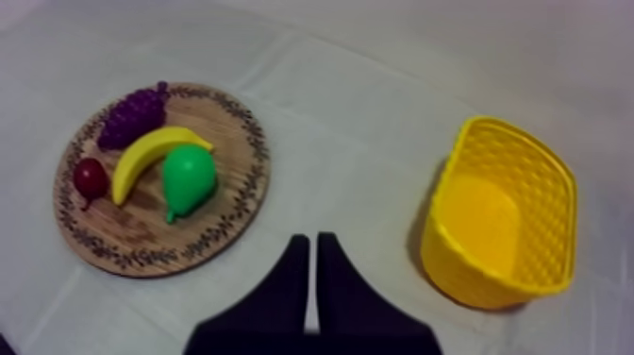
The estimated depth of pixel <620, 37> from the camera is 404 mm.
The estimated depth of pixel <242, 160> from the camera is 460 mm.
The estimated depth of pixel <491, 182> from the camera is 498 mm.
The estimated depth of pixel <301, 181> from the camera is 464 mm.
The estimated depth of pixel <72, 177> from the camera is 409 mm.
